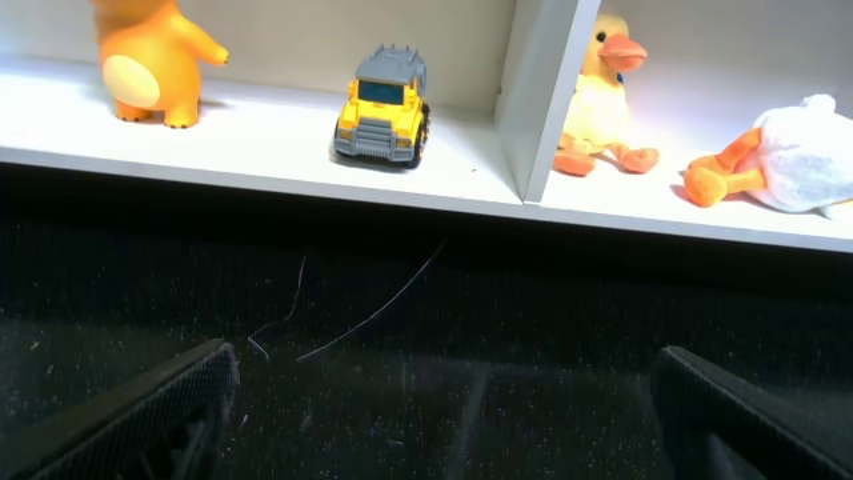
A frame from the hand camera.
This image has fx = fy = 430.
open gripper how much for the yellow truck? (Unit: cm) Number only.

6.0

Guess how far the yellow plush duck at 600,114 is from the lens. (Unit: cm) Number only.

34.5

